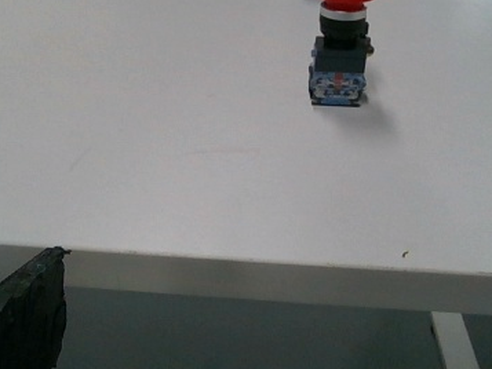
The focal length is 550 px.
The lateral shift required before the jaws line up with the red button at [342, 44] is 54 millimeters right.
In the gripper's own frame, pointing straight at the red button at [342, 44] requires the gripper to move down.
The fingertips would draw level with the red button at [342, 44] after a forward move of 244 millimeters.
